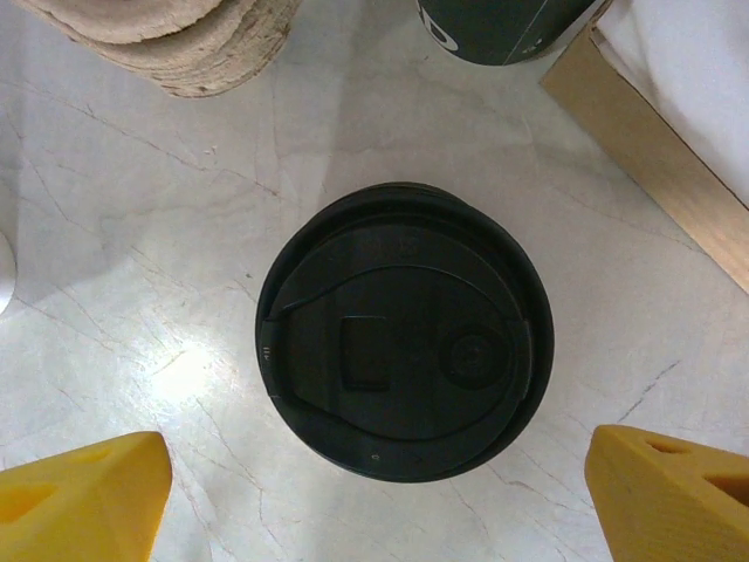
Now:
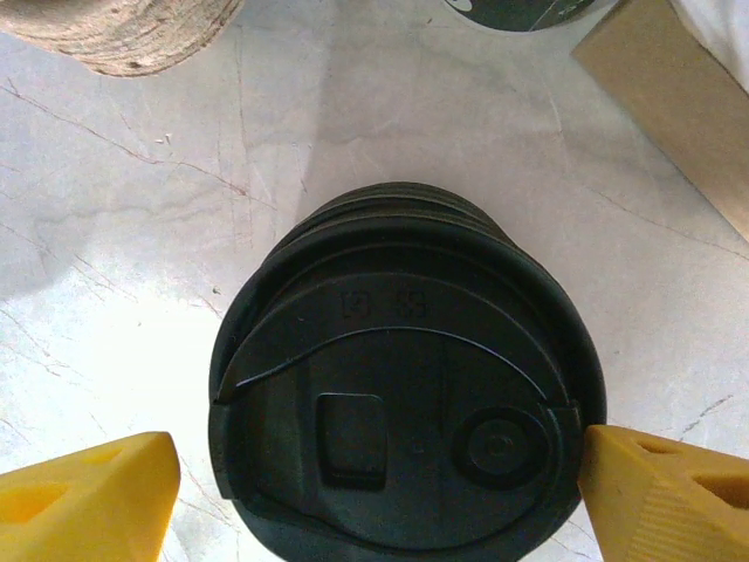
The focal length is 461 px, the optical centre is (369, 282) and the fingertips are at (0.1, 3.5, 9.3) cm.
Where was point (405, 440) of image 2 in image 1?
[404, 351]
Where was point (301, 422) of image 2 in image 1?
[328, 337]
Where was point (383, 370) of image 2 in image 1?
[389, 298]
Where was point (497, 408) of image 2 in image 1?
[471, 325]
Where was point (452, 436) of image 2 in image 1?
[438, 347]
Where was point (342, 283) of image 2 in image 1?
[361, 233]
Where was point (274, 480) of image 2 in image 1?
[306, 386]
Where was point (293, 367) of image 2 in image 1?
[323, 296]
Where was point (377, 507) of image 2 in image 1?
[383, 406]
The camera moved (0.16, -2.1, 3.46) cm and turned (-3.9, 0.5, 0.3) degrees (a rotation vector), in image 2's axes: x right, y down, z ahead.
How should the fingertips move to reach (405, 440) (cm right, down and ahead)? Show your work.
Same point in image 1: (404, 351)
Lens distortion: small
With the camera's turn undone = (404, 351) rotated by (3.9, -0.5, -0.3) degrees = (400, 319)
Disparity in y = 319 - 440 = -121 px
Pixels from centre = 319 - 282 = 37 px
Depth = (focal length × move down - pixels from centre × move ahead) / disparity = (461 × (-2.1) - 37 × 3.46) / (-121) = (-968.1 - 128.02) / (-121) = -1096.12 / (-121) = 9.1 cm
Right of the camera = (x - centre x) × depth / focal length = (405 - 369) × 9.1 / 461 = 0.7 cm
Down from the camera = (y - centre y) × depth / focal length = (440 - 282) × 9.1 / 461 = 3.1 cm
From the fingertips = (right, down, depth) - fingertips = (0.7, 3.1, 9.1) - (0.1, 3.5, 9.3) = (0.6, -0.4, -0.2) cm
Would the fingertips close on that exact spot? yes
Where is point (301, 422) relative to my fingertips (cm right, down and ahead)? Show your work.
Same point in image 1: (328, 337)
Lens distortion: small
With the camera's turn undone = (328, 337) rotated by (3.9, -0.5, -0.3) degrees = (324, 306)
Disparity in y = 306 - 422 = -116 px
Pixels from centre = 306 - 282 = 24 px
Depth = (focal length × move down - pixels from centre × move ahead) / disparity = (461 × (-2.1) - 24 × 3.46) / (-116) = (-968.1 - 83.04) / (-116) = -1051.14 / (-116) = 9.1 cm
Right of the camera = (x - centre x) × depth / focal length = (301 - 369) × 9.1 / 461 = -1.3 cm
Down from the camera = (y - centre y) × depth / focal length = (422 - 282) × 9.1 / 461 = 2.8 cm
From the fingertips = (right, down, depth) - fingertips = (-1.3, 2.8, 9.1) - (0.1, 3.5, 9.3) = (-1.4, -0.7, -0.2) cm
Would the fingertips close on that exact spot? yes
